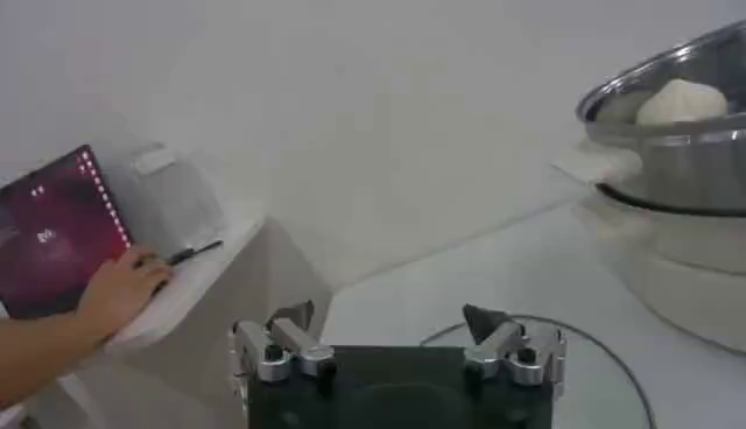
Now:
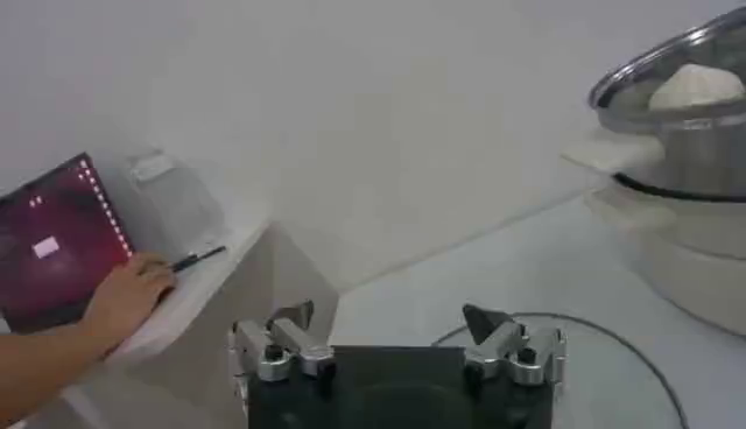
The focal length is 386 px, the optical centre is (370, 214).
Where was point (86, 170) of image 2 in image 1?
[88, 162]
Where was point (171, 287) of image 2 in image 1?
[168, 279]
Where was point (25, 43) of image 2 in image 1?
[30, 35]
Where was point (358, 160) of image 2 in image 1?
[355, 160]
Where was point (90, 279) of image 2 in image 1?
[88, 269]
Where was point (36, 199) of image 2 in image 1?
[38, 189]
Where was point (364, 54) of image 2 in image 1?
[364, 56]
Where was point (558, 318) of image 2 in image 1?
[543, 321]
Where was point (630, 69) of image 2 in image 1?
[618, 82]
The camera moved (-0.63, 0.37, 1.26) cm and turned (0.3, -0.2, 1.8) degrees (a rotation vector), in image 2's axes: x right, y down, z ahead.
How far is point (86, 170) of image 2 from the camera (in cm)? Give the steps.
In image 1: (88, 162)
Lens distortion: small
Without the rotation = (88, 162) rotated by (-0.3, 0.2, -1.8) degrees = (89, 173)
Shift in x = 89 − 86 = 3 px, too small to triangulate
Depth ≈ 69.5 cm
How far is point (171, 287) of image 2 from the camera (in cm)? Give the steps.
In image 1: (168, 279)
Lens distortion: small
Without the rotation = (168, 279) rotated by (-0.3, 0.2, -1.8) degrees = (172, 287)
Shift in x = 172 − 171 = 1 px, too small to triangulate
Depth ≈ 56.6 cm
